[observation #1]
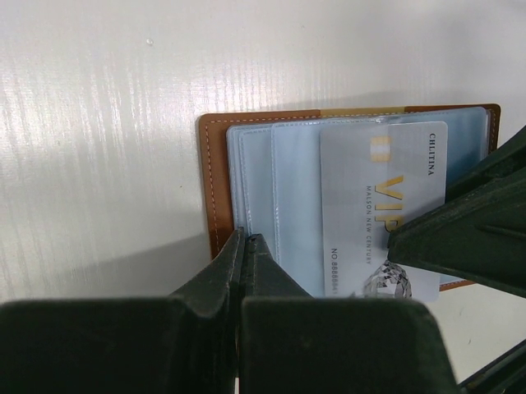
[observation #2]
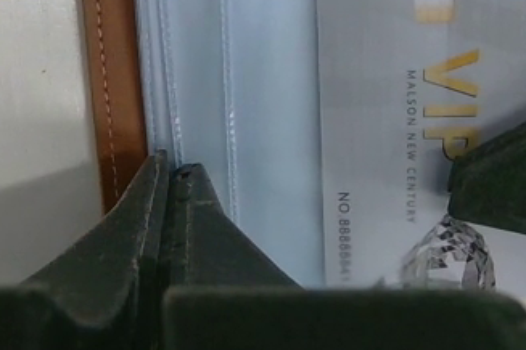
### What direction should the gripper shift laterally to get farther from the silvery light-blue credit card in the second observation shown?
left

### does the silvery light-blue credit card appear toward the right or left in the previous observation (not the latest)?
right

